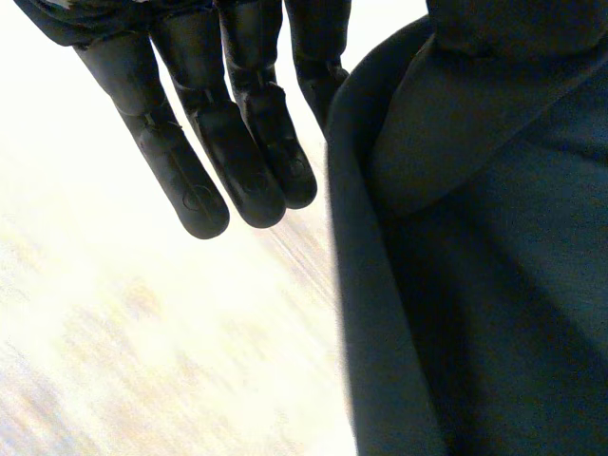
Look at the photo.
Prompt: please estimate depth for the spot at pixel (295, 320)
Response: It's 26.5 in away.

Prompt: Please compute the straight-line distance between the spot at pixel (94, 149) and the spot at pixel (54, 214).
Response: It comes to 5.2 in.

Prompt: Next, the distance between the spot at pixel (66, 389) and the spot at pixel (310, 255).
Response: About 17.9 in.

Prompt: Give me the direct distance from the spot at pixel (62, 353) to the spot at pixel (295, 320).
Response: 15.1 in

